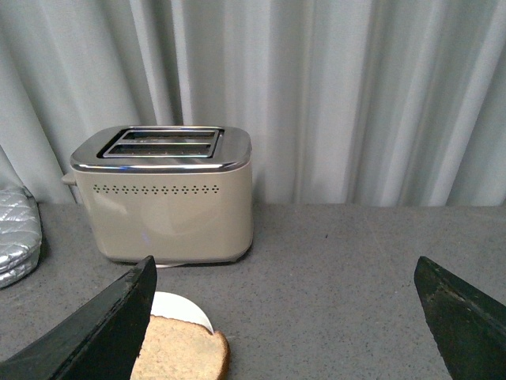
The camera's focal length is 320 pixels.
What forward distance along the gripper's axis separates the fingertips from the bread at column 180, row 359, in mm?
131 mm

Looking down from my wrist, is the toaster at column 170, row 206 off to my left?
Yep

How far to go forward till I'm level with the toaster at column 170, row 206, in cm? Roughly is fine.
29 cm

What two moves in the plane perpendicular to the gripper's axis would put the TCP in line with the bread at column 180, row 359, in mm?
Left: 89 mm, down: 260 mm

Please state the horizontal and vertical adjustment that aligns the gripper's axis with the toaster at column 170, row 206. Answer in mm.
Left: 122 mm, down: 159 mm

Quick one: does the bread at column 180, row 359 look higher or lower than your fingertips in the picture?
Lower

